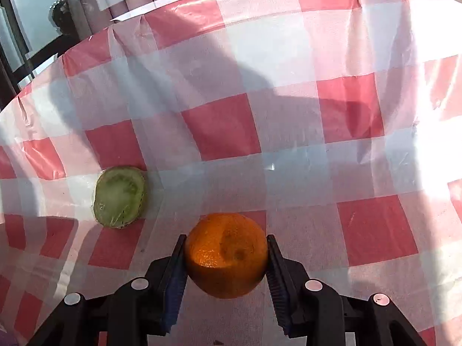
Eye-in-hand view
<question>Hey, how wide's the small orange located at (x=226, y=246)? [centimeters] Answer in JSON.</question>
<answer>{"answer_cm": 3.7}</answer>
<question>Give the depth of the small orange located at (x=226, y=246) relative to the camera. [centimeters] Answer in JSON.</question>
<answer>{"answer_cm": 9.6}</answer>
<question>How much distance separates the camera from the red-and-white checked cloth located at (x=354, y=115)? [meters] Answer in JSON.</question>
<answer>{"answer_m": 0.166}</answer>
